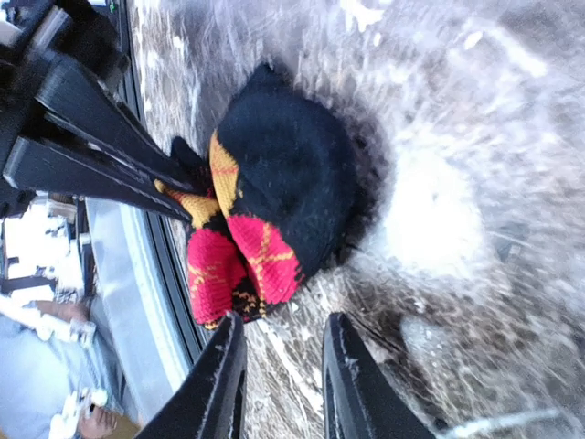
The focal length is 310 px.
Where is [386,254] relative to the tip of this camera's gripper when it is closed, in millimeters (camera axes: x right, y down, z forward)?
(28, -20, 5)

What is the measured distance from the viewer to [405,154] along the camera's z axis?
0.255 ft

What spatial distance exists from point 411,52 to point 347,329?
0.073 m

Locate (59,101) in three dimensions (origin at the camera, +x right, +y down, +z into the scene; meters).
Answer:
(-0.076, -0.040, 0.083)

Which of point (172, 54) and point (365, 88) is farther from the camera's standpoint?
point (172, 54)

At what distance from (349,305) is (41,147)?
11.9 centimetres

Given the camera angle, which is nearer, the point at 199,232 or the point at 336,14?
the point at 336,14

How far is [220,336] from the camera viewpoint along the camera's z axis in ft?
0.217

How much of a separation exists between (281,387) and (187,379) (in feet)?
0.313

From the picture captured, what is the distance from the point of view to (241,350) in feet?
0.240

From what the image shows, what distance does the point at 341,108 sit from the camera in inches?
3.61

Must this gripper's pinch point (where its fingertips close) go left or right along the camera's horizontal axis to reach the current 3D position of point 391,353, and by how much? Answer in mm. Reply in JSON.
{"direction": "right", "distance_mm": 32}

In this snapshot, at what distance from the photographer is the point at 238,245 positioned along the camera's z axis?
12.1cm

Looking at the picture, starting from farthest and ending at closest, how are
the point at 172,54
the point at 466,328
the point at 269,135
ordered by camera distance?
the point at 172,54 → the point at 269,135 → the point at 466,328

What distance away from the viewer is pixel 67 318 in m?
0.795

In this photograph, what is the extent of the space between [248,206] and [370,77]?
0.058 m

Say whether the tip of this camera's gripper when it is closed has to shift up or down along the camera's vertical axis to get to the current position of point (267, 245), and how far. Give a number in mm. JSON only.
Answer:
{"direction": "up", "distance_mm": 21}

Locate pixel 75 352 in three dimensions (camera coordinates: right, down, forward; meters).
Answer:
(-0.663, 0.421, 0.788)

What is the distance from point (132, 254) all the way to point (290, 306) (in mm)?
234

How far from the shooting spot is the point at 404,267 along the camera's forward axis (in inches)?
3.22

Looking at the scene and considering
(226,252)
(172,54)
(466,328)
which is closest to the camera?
(466,328)

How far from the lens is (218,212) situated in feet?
0.394

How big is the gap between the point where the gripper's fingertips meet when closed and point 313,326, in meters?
0.034

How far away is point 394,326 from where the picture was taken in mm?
86

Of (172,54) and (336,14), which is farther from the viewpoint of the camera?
(172,54)

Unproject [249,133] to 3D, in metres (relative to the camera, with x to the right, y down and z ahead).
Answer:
(-0.012, -0.029, 0.102)
